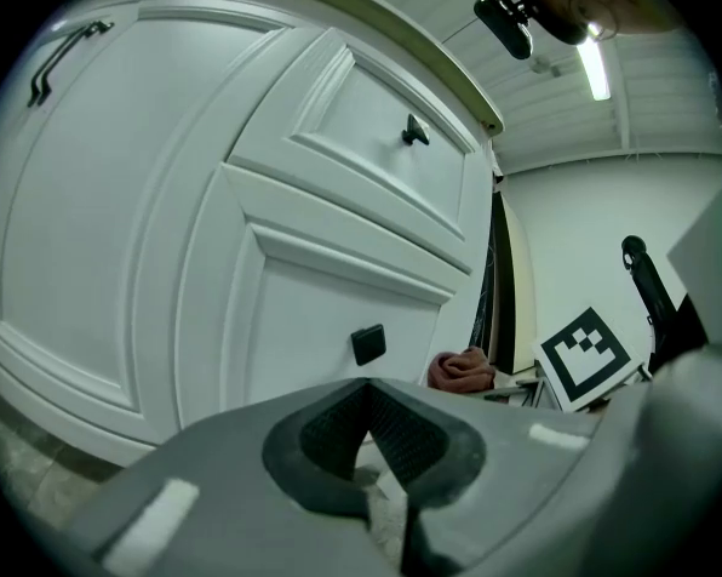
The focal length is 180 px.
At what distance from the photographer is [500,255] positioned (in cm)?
146.5

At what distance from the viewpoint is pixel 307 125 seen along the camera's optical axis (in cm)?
11.3

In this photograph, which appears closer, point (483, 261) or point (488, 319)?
point (483, 261)

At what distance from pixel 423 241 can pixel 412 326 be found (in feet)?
0.302

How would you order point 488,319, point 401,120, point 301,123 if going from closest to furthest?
point 301,123
point 401,120
point 488,319

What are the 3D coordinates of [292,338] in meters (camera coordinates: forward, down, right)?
(0.132, 0.038, -0.052)

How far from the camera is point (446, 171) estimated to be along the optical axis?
20.0 cm

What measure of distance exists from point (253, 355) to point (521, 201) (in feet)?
10.437

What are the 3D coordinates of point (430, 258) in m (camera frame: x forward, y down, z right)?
(0.189, -0.032, 0.076)

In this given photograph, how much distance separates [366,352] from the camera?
148mm

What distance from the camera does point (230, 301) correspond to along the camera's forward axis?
0.342ft

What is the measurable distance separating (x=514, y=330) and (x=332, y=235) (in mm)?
1840

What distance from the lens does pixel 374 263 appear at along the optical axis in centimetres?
15.5

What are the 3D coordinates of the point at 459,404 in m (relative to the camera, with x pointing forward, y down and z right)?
(0.069, 0.053, 0.045)

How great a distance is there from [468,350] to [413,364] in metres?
0.069

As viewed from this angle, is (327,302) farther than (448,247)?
No

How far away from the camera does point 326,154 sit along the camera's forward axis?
123 millimetres

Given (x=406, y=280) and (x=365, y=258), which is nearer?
(x=365, y=258)

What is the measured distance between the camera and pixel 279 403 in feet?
0.241

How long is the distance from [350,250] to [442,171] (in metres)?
0.172

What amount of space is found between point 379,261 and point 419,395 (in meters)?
0.109

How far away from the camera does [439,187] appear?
0.195 m

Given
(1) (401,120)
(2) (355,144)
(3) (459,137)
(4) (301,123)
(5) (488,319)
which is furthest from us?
(5) (488,319)
